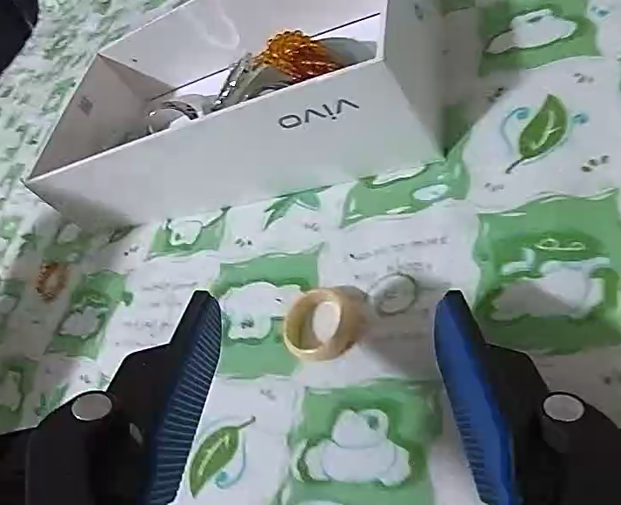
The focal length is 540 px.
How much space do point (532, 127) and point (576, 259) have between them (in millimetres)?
48

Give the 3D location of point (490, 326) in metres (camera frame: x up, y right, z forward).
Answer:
(-0.020, 0.045, 0.129)

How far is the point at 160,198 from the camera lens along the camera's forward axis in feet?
0.705

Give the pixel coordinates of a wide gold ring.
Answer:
(324, 323)

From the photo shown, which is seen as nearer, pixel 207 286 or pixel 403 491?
pixel 403 491

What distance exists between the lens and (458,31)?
0.190 m

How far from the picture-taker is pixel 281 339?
0.536 feet

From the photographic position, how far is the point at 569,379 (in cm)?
11.1

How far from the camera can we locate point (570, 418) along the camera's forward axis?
0.075m

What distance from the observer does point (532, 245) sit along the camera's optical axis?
13.2 centimetres

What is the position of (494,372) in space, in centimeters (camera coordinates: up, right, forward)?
(-2.2, 3.2, 9.0)

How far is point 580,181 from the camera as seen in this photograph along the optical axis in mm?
132

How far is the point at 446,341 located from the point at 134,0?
464 mm

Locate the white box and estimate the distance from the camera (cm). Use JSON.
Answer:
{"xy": [243, 134], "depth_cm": 17.0}

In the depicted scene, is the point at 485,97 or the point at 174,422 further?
the point at 485,97

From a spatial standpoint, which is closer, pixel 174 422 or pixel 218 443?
pixel 174 422

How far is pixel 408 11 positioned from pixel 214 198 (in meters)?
0.103

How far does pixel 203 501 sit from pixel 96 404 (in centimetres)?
8.3

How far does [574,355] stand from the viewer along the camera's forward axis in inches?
4.45
